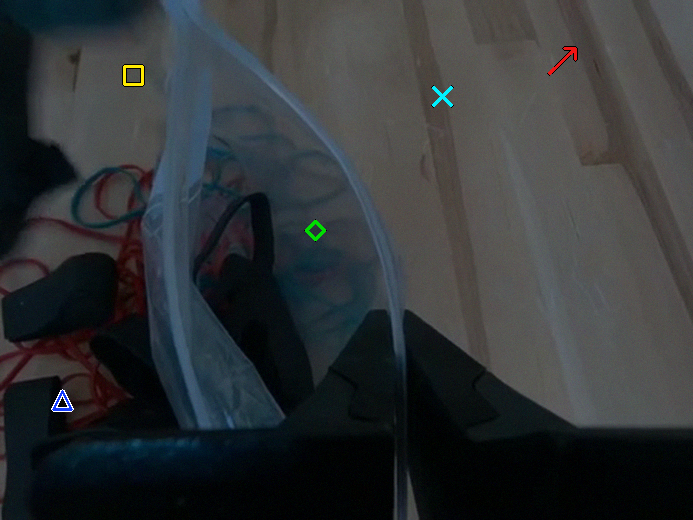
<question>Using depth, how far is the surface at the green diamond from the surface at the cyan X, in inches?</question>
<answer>Around 4.9 inches, point to point.</answer>
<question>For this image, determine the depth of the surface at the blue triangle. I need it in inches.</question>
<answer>8.4 inches.</answer>
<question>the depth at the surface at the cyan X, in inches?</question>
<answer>Estimated at 11.7 inches.</answer>
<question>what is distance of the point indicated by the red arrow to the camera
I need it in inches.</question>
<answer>The depth is 12.3 inches.</answer>
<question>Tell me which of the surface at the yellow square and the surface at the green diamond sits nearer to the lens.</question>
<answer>That would be the surface at the green diamond.</answer>
